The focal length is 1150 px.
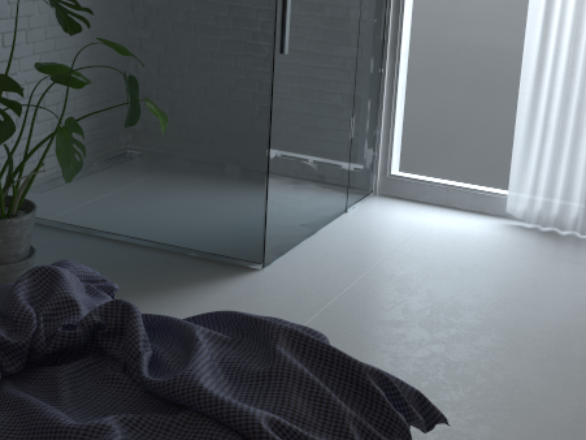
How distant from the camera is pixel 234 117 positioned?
4.33 metres

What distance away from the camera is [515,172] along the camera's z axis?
16.7 ft

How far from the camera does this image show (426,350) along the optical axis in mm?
3801

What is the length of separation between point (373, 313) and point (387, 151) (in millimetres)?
1482

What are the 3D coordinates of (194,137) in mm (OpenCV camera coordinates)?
(-370, -314, 4431)

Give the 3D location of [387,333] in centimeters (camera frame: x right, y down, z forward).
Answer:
(33, 39, 392)

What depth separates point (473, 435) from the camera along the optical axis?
10.7ft

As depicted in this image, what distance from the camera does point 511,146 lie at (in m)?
5.20

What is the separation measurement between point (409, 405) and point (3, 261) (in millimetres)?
2125

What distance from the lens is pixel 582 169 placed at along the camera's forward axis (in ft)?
16.4

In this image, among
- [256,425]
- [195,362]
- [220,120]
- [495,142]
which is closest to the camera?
[256,425]

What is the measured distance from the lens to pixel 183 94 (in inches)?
173

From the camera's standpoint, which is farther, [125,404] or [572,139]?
[572,139]

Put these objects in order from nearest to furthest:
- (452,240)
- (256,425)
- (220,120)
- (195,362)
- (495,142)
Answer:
(256,425), (195,362), (220,120), (452,240), (495,142)

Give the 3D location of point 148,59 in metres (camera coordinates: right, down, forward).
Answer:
(-0.54, -0.61, 4.42)

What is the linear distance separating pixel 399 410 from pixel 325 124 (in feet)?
8.37

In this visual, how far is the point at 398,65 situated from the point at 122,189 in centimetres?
145

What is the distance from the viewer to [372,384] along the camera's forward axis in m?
2.25

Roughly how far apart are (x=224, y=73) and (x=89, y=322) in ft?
6.80

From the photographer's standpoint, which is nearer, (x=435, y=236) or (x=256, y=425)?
(x=256, y=425)

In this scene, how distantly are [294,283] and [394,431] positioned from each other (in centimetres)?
209

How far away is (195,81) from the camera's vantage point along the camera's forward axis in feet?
14.3

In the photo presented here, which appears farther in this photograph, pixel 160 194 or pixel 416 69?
pixel 416 69
